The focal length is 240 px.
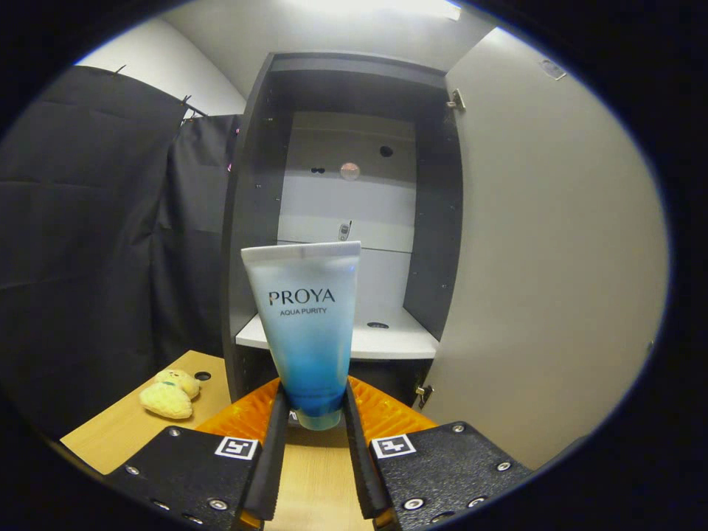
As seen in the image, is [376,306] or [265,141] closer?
[265,141]

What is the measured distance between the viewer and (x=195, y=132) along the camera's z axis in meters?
0.86

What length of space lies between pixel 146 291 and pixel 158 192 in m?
0.50

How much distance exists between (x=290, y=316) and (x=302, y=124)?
0.68 m

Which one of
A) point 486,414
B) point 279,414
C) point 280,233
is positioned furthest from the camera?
point 280,233

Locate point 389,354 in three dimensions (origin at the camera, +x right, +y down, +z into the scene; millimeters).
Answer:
(59, 157, 351)

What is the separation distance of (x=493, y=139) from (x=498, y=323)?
0.27 metres

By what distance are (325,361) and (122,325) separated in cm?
99.6

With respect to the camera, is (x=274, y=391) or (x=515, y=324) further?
(x=515, y=324)

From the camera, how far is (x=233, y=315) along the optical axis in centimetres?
31.2

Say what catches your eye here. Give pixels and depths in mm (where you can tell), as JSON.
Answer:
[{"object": "yellow plush toy", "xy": [169, 394], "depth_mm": 356}, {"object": "wooden table", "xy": [136, 435]}, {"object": "dark cabinet", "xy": [254, 221], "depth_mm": 386}]

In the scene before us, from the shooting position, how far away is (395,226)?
0.60 m

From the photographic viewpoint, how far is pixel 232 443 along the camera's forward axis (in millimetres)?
53

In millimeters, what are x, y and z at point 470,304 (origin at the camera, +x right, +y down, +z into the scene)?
(163, 60, 303)

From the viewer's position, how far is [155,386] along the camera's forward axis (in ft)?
1.16

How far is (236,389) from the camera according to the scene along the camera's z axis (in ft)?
1.04

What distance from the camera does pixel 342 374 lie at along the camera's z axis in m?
0.11

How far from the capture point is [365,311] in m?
0.56
